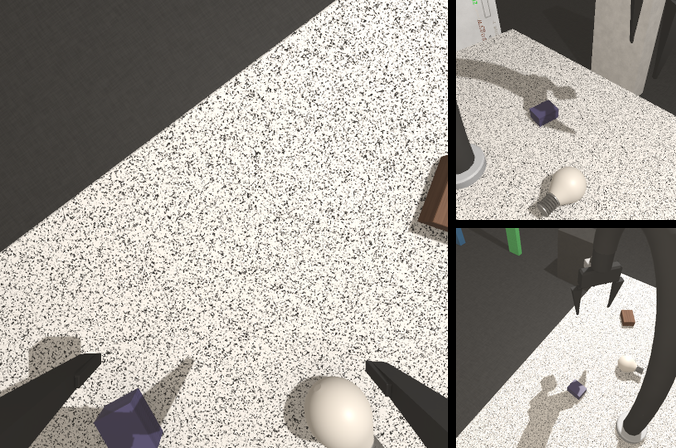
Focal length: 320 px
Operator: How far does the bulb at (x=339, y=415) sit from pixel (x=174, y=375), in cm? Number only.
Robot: 15.4
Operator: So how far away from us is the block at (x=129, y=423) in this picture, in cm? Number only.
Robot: 29.3
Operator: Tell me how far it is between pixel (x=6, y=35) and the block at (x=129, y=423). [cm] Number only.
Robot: 146.3
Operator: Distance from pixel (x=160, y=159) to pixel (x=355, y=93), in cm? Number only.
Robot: 19.7
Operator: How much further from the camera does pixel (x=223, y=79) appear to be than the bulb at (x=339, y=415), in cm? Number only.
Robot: 93.2
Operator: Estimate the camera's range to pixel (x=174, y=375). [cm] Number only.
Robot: 31.6
